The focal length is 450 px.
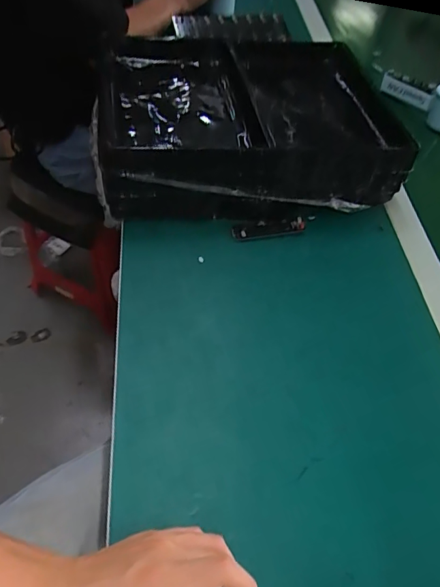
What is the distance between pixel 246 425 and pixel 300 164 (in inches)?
11.61

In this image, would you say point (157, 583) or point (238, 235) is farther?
point (238, 235)

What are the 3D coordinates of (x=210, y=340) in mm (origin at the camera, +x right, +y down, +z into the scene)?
(-9, 49, 458)

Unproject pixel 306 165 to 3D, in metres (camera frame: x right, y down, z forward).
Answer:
(0.099, -0.148, 0.513)

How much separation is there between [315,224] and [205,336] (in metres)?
0.21

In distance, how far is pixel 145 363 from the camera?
0.42 metres

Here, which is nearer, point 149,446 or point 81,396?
point 149,446

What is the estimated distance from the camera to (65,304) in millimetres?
1227

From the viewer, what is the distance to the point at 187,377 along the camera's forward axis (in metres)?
0.43

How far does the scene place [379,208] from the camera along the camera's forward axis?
583 mm

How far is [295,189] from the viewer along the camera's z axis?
1.751 ft

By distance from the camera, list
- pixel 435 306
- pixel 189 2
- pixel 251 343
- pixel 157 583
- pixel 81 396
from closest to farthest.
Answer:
1. pixel 157 583
2. pixel 251 343
3. pixel 435 306
4. pixel 189 2
5. pixel 81 396

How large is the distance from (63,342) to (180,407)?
878 mm

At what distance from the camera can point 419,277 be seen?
0.53 m

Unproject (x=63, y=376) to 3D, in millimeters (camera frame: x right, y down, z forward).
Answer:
(-407, 217, 1161)

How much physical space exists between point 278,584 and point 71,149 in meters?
0.77

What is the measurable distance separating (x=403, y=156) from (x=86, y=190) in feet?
2.13

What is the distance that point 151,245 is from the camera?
1.665 ft

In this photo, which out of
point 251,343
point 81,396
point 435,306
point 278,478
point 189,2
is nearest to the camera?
point 278,478

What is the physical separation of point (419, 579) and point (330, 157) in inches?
16.37

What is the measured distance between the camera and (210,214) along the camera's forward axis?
0.54 metres

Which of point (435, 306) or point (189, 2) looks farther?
point (189, 2)

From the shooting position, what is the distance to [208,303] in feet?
1.58
